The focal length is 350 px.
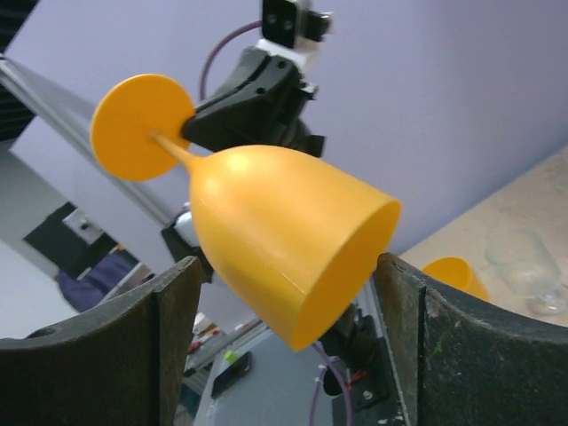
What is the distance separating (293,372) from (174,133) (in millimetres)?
700

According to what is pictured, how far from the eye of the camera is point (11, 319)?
8.316 ft

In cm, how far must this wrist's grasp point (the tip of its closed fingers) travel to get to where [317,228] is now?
2.8

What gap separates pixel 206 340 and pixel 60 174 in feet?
2.23

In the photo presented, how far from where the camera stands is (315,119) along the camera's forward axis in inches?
30.13

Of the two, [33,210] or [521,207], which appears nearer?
[521,207]

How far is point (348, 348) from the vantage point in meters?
0.62

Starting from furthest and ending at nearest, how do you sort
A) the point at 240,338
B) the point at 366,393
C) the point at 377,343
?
1. the point at 240,338
2. the point at 377,343
3. the point at 366,393

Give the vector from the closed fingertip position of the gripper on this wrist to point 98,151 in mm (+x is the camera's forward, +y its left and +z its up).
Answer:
(64, 117, 57)

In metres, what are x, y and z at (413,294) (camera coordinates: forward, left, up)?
(0.101, -0.036, -0.022)

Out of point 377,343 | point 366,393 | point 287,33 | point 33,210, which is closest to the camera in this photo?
point 287,33

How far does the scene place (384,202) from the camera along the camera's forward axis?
138mm

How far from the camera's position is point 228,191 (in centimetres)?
15.3

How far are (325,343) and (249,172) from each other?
20.36 inches

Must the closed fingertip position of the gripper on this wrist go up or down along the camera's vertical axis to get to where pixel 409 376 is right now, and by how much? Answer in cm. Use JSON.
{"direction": "down", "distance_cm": 3.3}

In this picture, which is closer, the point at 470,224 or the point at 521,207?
the point at 521,207

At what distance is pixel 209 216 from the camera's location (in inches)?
6.17

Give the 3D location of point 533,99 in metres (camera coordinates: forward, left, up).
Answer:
(0.717, -0.509, 0.246)

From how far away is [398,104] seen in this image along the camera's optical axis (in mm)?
740

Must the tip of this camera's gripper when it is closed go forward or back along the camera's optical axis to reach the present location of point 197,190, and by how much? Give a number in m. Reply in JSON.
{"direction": "forward", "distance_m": 0.021}

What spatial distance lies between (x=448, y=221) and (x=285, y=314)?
808 mm

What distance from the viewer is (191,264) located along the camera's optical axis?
0.13 meters

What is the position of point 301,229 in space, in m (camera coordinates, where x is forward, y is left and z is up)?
(0.129, -0.004, -0.004)

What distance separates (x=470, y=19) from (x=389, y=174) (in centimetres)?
33.9

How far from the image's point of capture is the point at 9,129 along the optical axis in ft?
10.39

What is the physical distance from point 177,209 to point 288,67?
649 millimetres
